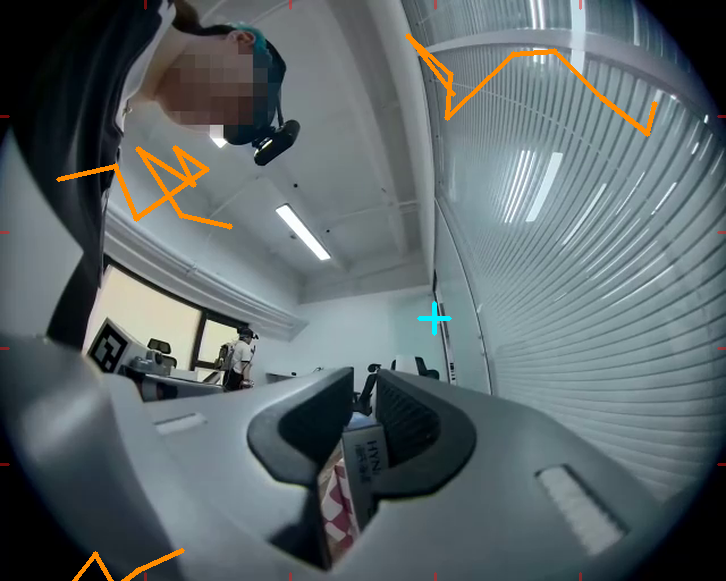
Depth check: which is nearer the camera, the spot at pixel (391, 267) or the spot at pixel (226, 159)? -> The spot at pixel (226, 159) is nearer the lens.
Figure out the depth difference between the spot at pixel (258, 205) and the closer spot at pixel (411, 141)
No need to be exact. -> The spot at pixel (258, 205) is farther by 0.8m.
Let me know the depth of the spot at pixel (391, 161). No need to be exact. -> The spot at pixel (391, 161) sits about 2.1m away.
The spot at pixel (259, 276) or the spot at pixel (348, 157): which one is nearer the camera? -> The nearer one is the spot at pixel (348, 157).
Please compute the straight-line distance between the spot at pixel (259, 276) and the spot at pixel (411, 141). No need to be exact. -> Just about 3.4m.
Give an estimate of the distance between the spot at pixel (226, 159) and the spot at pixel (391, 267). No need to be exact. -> approx 3.5m
